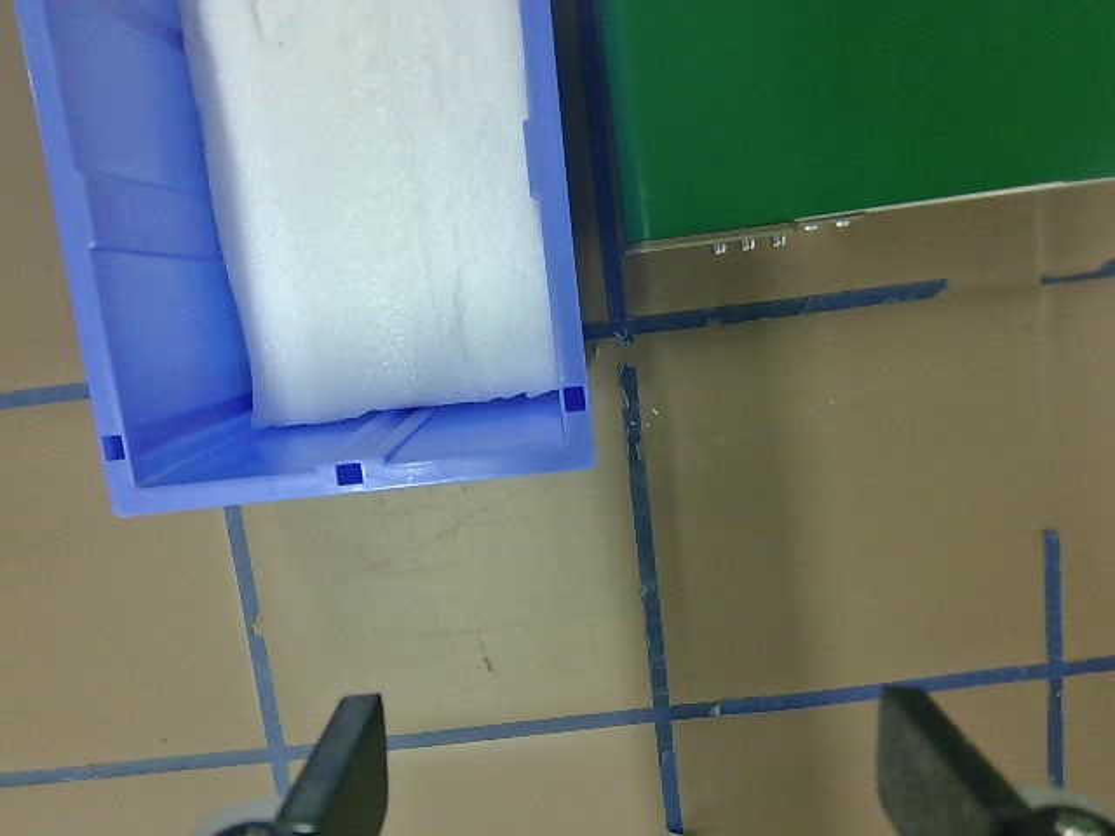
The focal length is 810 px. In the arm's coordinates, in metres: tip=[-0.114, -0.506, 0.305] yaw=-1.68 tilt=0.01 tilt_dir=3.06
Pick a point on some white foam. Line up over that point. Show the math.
White foam: pixel (361, 121)
Spot straight below the gripper: (587, 455)
Offset right in the image: about -0.109 m
Offset up in the image: about 0.176 m
Image right, in the arm's axes = (cos(yaw), sin(yaw)) = (cos(-1.68), sin(-1.68)) = (-0.109, -0.994)
Image up, in the arm's axes = (-sin(yaw), cos(yaw)) = (0.994, -0.109)
Move = offset right * image right + offset up * image up = -0.109 * (-0.109, -0.994) + 0.176 * (0.994, -0.109) = (0.187, 0.089) m
Goal = tip + move = (-0.114, -0.506) + (0.187, 0.089) = (0.073, -0.417) m
Distance to move = sqrt(0.187^2 + 0.089^2) = 0.207 m
Lined up before moving (within 0.02 m)? 0.207 >= 0.02, so no
